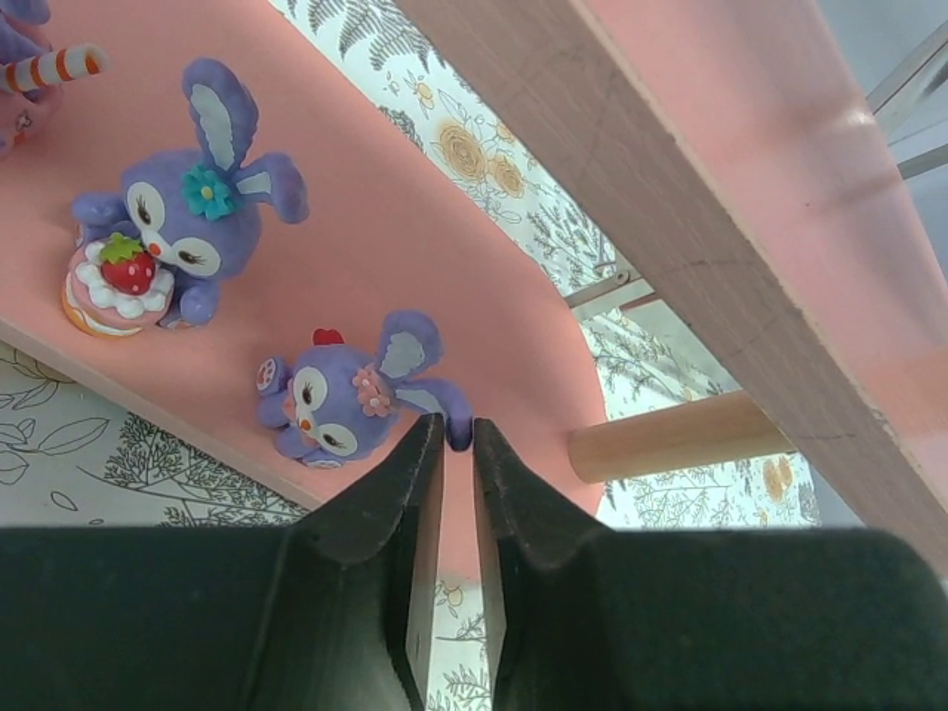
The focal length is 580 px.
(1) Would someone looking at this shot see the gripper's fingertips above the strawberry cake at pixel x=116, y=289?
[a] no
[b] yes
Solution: a
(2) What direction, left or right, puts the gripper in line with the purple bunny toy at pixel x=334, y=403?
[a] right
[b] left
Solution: b
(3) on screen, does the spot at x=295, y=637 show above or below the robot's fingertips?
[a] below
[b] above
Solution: a
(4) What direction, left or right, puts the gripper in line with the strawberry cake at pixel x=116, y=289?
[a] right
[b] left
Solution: b
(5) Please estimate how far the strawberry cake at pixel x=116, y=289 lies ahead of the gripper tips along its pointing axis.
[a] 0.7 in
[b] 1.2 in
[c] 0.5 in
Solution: b
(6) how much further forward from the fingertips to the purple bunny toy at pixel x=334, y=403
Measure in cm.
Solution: 1.3 cm
